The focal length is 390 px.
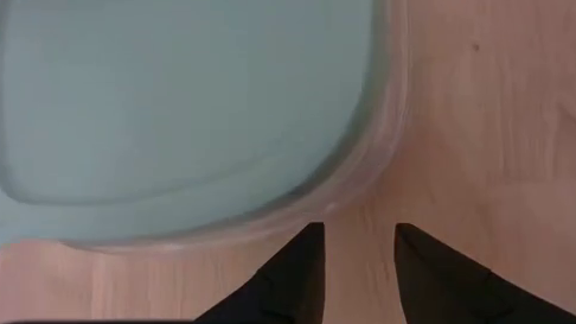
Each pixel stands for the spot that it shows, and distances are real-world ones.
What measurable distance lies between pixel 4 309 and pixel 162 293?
13.2 cm

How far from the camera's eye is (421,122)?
0.158 meters

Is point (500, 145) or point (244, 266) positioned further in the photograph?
point (244, 266)

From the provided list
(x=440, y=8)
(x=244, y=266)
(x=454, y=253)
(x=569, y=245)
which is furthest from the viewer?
(x=244, y=266)

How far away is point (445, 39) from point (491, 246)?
0.087m

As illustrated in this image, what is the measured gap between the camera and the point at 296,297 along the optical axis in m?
0.064

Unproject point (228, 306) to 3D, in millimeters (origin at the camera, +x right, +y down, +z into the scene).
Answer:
(-10, 24, 63)

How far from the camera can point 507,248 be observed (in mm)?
136

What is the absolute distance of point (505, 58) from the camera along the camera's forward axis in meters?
0.147

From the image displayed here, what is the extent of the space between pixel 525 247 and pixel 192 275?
0.154m

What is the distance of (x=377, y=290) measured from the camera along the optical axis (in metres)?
0.156

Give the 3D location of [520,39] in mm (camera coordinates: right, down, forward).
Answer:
(93, -49, 145)

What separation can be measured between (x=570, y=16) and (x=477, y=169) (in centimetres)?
6.8

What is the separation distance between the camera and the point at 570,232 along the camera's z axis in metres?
0.128

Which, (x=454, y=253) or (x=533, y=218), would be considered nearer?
(x=454, y=253)

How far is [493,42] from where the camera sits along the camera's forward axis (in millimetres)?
150

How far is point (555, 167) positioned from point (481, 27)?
64 mm

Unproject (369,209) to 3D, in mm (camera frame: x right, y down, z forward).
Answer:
(35, 21, 163)

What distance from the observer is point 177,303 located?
201 millimetres

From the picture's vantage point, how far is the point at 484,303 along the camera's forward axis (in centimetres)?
6.0

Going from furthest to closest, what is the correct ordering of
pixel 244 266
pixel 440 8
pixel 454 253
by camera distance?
pixel 244 266 > pixel 440 8 > pixel 454 253

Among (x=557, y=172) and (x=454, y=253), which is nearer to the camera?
(x=454, y=253)

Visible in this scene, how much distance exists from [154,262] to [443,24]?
18.5 cm
